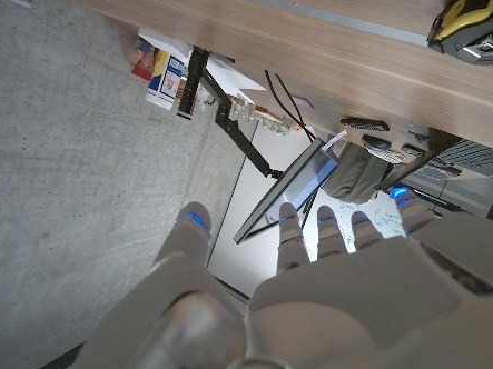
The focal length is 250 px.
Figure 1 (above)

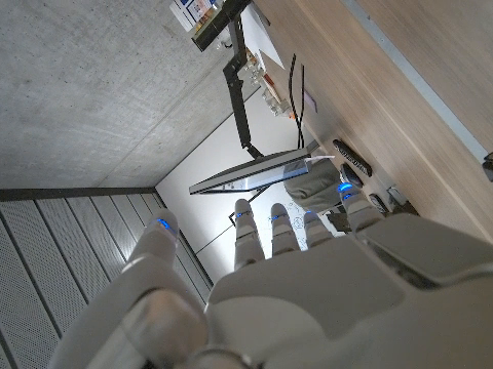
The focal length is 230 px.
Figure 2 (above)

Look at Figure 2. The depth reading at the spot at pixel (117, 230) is 180.3 cm.
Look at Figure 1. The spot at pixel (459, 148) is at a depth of 55.6 cm.
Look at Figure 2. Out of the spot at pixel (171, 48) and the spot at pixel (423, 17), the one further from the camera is the spot at pixel (171, 48).
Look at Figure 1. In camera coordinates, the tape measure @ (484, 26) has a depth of 16.3 cm.
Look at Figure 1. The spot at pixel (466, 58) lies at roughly 19.8 cm from the camera.
